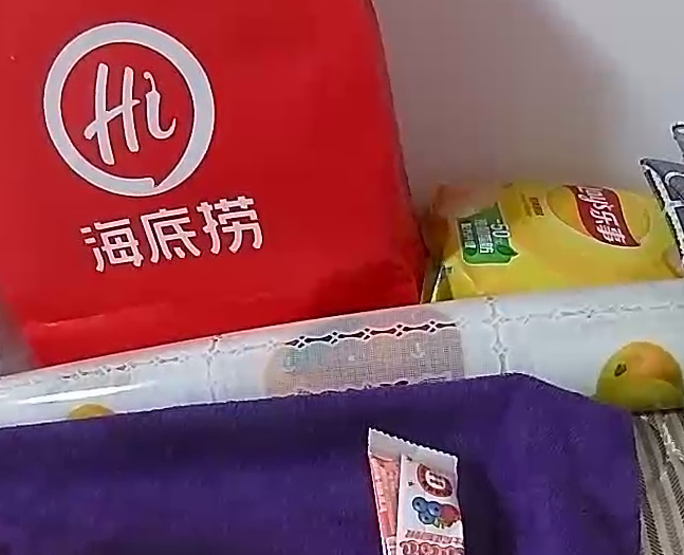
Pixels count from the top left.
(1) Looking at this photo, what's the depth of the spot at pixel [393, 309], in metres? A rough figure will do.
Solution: Depth: 0.29 m.
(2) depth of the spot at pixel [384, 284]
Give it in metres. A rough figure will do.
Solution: Its depth is about 0.31 m.
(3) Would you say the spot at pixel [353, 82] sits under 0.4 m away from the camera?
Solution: yes
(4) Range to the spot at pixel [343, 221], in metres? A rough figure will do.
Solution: 0.29 m.
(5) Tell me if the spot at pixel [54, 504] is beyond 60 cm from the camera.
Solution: no
